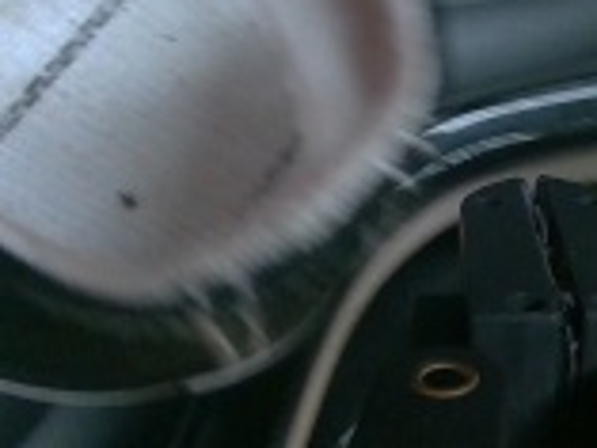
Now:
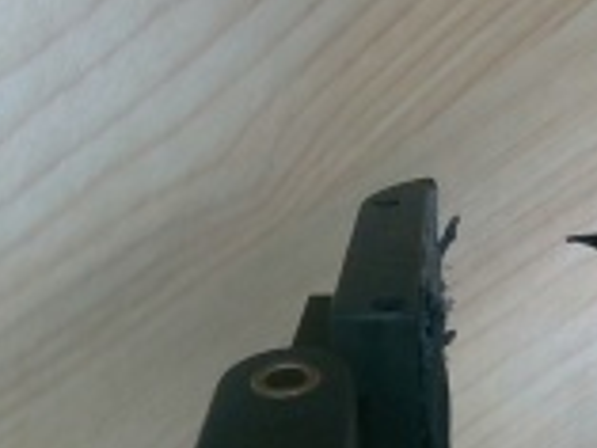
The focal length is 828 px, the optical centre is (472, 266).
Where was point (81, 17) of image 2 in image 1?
out of view
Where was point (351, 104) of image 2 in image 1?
out of view
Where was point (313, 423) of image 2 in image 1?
on the gripper
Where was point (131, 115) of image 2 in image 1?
out of view
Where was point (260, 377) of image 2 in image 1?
on the gripper
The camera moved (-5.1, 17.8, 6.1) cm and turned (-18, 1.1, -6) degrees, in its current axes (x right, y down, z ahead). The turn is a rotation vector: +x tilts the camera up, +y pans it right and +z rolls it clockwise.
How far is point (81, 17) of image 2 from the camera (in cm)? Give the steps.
Match in image 1: out of view, so can't triangulate
Estimated depth: about 16.3 cm
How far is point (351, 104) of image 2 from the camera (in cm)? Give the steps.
Match in image 1: out of view, so can't triangulate
Estimated depth: about 17.0 cm
